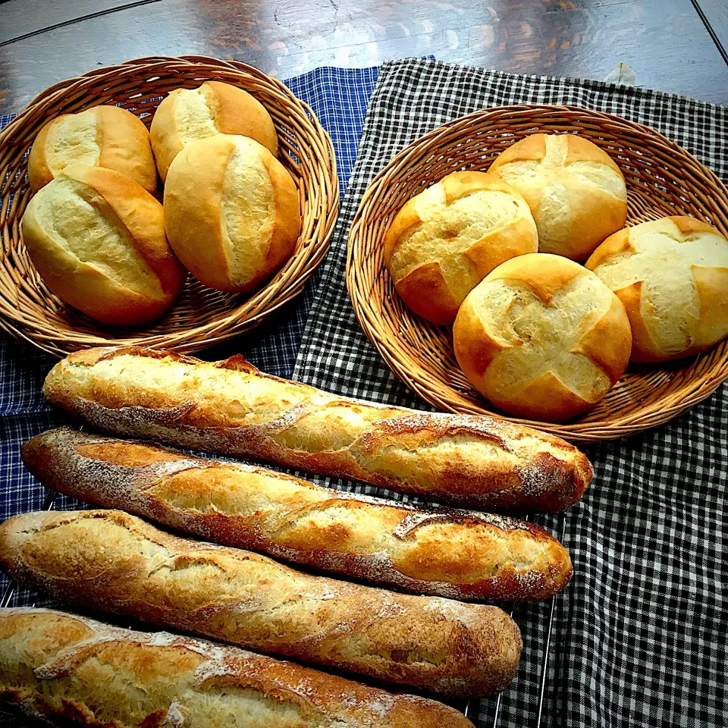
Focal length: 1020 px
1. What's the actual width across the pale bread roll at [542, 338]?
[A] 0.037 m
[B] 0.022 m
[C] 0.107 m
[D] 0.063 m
C
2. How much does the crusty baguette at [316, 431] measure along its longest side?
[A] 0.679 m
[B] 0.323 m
B
